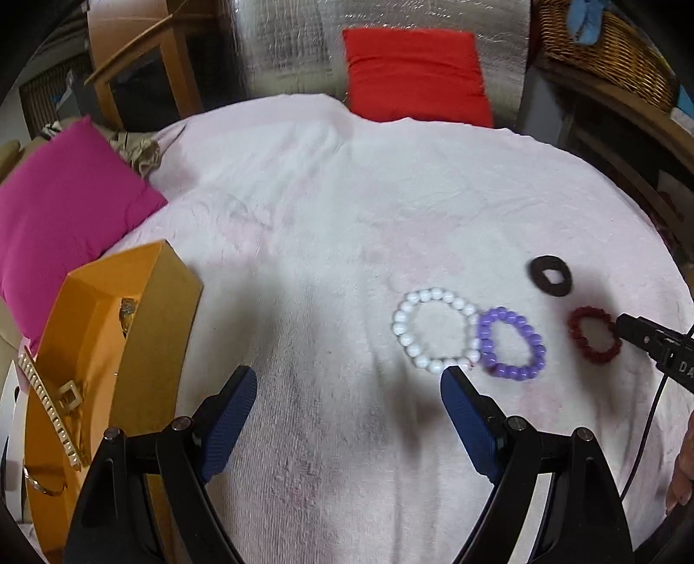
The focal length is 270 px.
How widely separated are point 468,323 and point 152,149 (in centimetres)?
61.0

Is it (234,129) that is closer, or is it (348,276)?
(348,276)

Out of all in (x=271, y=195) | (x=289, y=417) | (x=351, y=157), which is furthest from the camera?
(x=351, y=157)

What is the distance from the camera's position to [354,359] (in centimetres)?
17.2

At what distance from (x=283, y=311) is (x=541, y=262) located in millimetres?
226

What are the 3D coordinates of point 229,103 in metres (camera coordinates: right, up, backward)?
(-0.417, 0.691, -0.691)

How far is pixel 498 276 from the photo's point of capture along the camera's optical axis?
194 mm

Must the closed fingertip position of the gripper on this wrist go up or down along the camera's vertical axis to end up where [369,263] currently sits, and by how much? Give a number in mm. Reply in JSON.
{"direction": "up", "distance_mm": 63}

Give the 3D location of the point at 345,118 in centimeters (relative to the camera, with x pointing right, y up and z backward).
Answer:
(-0.4, 35.4, -44.1)

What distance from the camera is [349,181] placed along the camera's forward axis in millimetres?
303

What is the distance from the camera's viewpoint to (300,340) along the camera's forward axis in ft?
0.61

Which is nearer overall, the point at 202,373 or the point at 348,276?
the point at 202,373

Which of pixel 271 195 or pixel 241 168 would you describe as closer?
pixel 271 195

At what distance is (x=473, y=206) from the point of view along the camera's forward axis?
25.0 centimetres

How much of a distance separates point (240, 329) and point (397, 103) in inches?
25.42

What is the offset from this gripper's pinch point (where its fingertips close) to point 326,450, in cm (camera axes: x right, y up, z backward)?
(-1.2, -5.6, -0.9)

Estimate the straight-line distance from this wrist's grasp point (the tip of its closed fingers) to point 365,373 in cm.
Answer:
4.0

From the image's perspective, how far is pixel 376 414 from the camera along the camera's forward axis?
14.9 centimetres

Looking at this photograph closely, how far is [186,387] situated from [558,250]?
1.167ft

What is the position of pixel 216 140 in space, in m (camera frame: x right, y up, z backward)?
(-0.252, 0.302, -0.404)

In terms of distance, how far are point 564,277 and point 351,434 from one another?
0.724 feet

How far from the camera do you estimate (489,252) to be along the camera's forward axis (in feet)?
0.68

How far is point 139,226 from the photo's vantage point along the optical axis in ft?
1.10

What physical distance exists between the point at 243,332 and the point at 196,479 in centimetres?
15.1

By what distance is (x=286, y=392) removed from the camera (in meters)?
0.16

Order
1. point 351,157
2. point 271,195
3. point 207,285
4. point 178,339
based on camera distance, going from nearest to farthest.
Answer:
point 178,339 < point 207,285 < point 271,195 < point 351,157

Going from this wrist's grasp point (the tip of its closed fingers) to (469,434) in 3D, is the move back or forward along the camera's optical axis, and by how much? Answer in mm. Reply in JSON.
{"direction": "back", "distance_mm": 50}
